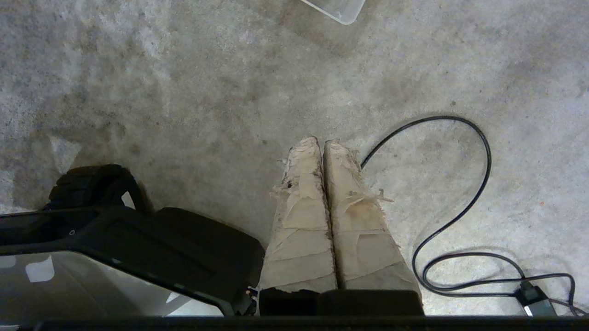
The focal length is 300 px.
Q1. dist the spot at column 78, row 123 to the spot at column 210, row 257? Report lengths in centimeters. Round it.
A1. Somewhere around 33 centimeters.

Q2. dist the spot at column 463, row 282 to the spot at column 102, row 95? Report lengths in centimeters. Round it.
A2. Somewhere around 75 centimeters.

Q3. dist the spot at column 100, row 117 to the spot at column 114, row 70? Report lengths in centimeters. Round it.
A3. Somewhere around 8 centimeters.

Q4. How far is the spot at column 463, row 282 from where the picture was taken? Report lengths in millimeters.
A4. I'd say 600 millimeters.

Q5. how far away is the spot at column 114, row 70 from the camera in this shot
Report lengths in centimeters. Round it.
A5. Roughly 44 centimeters from the viewpoint.

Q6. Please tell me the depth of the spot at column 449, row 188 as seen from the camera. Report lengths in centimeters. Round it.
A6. Depth: 51 centimeters.

